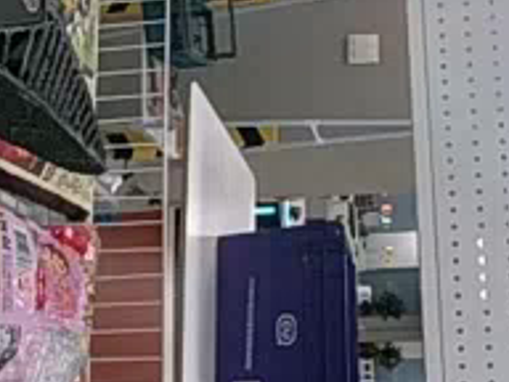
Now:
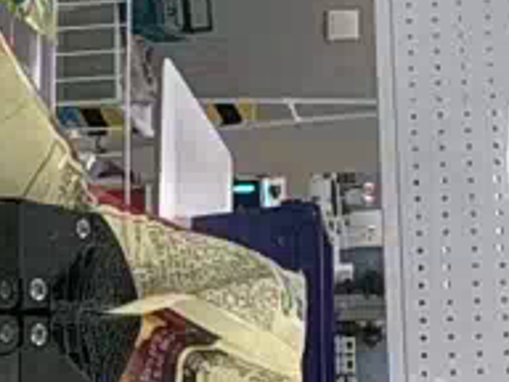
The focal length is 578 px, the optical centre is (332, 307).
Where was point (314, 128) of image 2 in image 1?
[335, 149]
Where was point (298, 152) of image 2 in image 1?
[319, 173]
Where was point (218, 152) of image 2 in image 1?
[242, 173]
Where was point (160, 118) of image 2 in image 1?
[187, 139]
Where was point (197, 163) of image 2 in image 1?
[221, 184]
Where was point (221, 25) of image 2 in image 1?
[244, 50]
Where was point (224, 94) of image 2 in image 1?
[246, 117]
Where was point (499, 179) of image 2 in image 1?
out of view
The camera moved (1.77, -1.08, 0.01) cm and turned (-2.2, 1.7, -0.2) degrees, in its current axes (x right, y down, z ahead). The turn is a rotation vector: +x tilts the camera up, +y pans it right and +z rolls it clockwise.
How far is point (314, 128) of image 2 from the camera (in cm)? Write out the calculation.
Match in image 1: (335, 149)
Lens distortion: small
Without the rotation = (335, 149) rotated by (2.2, -1.7, 0.2) degrees = (318, 125)
Shift in x = 318 - 314 = 4 px, too small to triangulate
Depth by eye: about 247.5 cm
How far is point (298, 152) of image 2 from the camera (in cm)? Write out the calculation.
Match in image 1: (319, 173)
Lens distortion: small
Without the rotation = (319, 173) rotated by (2.2, -1.7, 0.2) degrees = (302, 149)
Shift in x = 302 - 298 = 4 px, too small to triangulate
Depth by eye: about 275.7 cm
